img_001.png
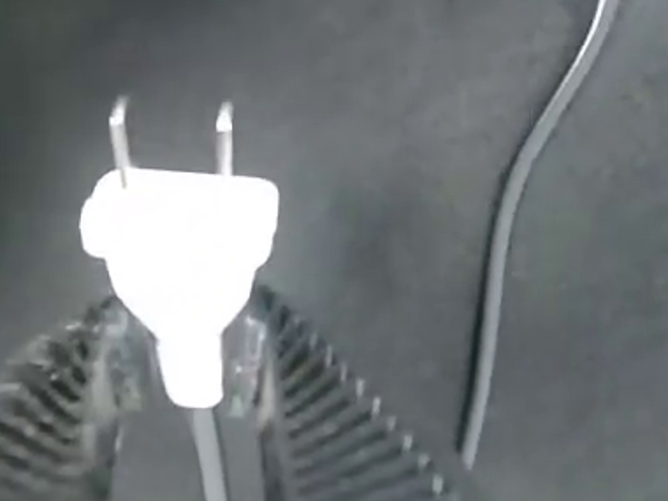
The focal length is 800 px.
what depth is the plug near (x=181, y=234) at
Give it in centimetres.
11.4cm.
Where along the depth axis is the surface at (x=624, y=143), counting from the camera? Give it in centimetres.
19.9cm.
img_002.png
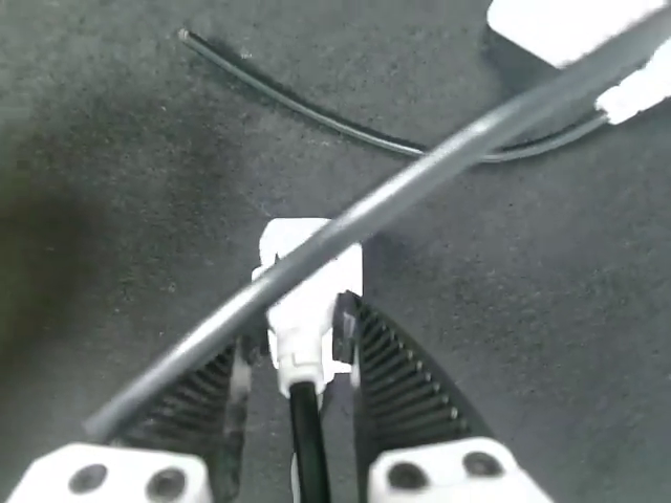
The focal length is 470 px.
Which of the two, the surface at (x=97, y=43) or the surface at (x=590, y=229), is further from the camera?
The surface at (x=590, y=229).
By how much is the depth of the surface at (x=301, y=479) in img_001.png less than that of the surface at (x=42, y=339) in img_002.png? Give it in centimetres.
8.2cm.
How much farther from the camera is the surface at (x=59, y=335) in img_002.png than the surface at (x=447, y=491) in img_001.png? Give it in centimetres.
8.3cm.
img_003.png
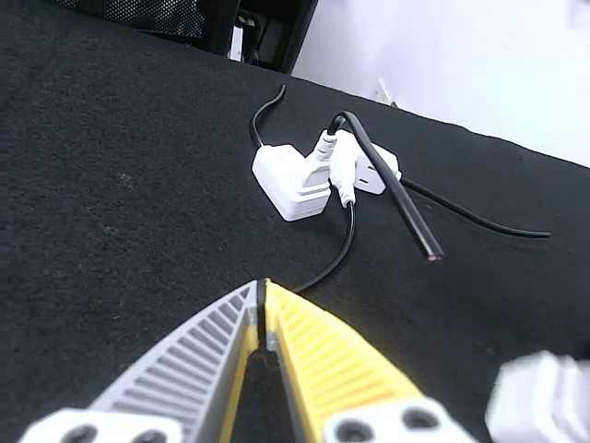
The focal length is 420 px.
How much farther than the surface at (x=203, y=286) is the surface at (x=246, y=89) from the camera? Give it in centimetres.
14.9cm.
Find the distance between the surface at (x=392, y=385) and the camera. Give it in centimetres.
8.9cm.
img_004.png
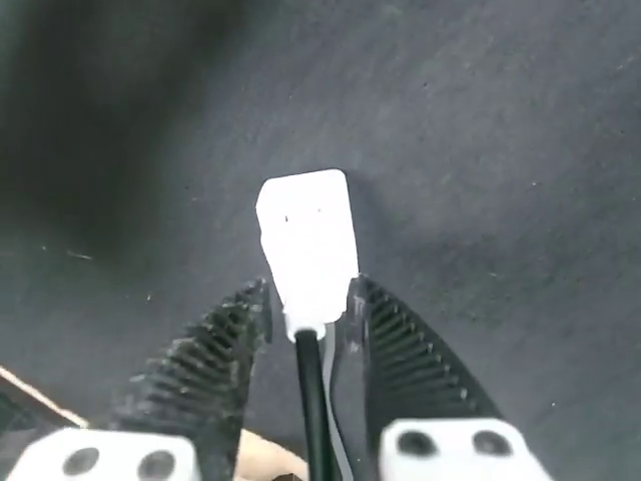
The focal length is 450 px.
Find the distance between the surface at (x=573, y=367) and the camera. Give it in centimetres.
19.7cm.
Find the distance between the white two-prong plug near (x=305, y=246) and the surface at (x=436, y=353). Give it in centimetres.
5.1cm.
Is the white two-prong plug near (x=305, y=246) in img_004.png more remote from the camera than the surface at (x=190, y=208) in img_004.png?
No.
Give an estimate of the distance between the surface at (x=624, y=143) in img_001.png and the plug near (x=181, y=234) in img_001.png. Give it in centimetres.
12.6cm.
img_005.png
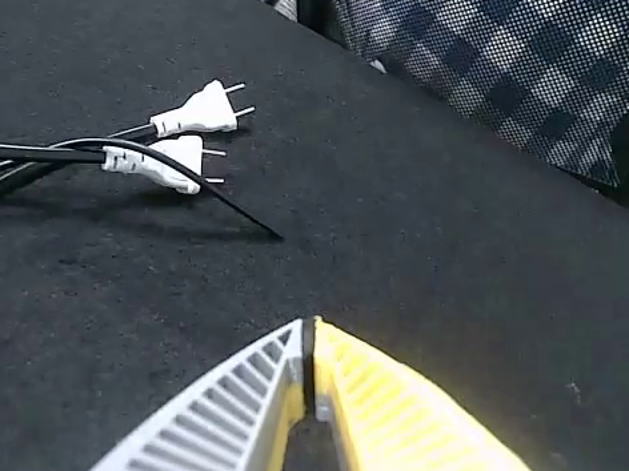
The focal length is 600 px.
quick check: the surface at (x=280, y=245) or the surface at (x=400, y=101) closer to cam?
The surface at (x=280, y=245).
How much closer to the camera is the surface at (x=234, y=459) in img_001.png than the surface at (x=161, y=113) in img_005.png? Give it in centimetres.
8.3cm.
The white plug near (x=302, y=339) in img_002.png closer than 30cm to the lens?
Yes.
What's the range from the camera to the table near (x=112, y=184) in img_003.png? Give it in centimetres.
22.1cm.
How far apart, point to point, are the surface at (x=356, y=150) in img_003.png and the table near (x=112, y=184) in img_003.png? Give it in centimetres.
15.5cm.
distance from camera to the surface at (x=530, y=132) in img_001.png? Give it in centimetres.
19.4cm.
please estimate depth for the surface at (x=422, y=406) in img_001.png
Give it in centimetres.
21.3cm.
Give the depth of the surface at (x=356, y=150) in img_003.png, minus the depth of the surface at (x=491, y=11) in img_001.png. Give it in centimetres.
10.1cm.
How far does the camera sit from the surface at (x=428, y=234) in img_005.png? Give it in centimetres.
28.9cm.
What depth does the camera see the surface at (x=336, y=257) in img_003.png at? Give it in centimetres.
24.0cm.
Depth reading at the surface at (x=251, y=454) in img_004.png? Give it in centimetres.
21.8cm.
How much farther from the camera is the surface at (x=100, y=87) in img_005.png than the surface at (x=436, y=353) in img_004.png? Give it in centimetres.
19.1cm.
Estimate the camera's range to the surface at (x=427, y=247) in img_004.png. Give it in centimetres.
17.6cm.
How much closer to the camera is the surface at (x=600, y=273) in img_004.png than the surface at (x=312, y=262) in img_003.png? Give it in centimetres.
5.2cm.
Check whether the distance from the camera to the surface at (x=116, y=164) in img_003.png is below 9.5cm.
No.
